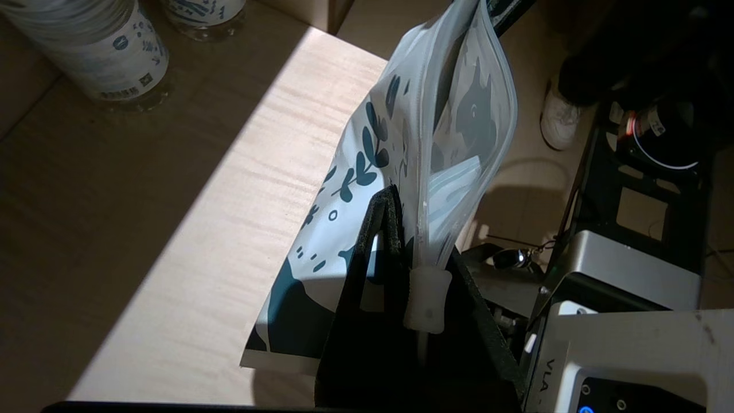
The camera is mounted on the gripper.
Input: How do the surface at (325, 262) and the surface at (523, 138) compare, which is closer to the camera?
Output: The surface at (325, 262)
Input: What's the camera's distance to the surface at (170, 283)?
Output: Approx. 26.2 centimeters
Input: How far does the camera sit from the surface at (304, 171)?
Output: Approx. 30.1 centimeters
